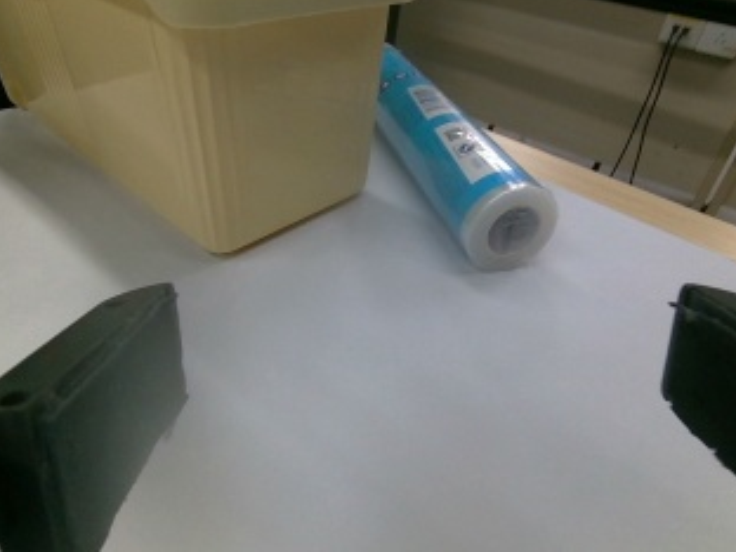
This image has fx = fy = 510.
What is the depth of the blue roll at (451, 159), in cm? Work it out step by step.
Physical size ≈ 5.6 cm
Edges: (422, 191), (480, 129)
Size in pixels = √((480 − 422)² + (191 − 129)²) = 85 px
Distance = focal length × physical size / size in pixels = 510 × 5.6 / 85 = 33.6 cm
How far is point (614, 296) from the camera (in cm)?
30.9
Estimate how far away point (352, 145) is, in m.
0.338
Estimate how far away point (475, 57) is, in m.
1.599
